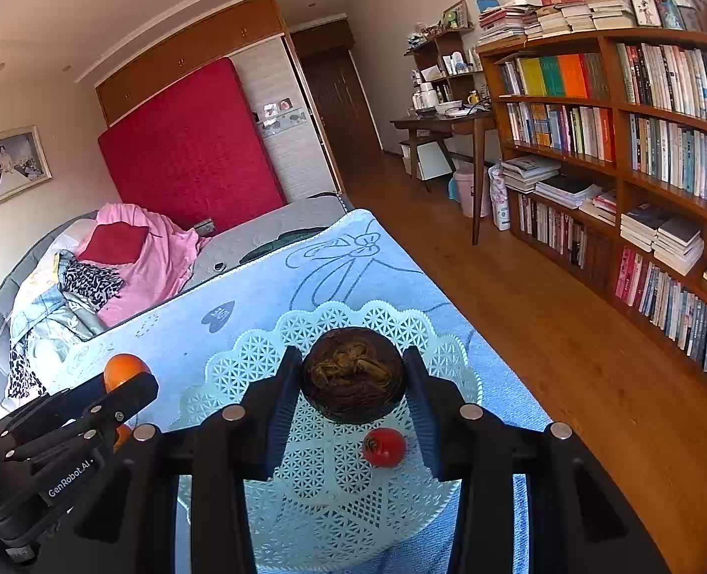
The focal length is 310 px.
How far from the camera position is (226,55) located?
2379 mm

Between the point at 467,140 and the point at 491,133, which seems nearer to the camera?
the point at 491,133

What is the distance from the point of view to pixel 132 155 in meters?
2.50

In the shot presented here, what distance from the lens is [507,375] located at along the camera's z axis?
0.711 feet

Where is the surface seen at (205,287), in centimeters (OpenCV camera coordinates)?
(-29.4, 0.3, 56.2)

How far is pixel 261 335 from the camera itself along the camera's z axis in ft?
0.88

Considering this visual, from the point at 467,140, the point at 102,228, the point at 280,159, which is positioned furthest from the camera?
the point at 280,159

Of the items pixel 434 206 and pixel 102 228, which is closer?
pixel 102 228

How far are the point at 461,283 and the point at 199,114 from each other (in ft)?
9.41

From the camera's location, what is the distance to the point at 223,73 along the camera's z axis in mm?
2279

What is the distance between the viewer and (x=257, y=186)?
2880 mm

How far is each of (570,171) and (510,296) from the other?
0.75m

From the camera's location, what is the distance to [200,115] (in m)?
2.45

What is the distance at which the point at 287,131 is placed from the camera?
9.847 ft

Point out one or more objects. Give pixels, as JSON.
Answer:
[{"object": "pale green lattice basket", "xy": [254, 375]}]

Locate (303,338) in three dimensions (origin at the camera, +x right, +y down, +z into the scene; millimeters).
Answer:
(-46, 47, 276)

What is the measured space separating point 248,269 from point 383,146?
516.5 cm

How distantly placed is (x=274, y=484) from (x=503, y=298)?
1340 mm
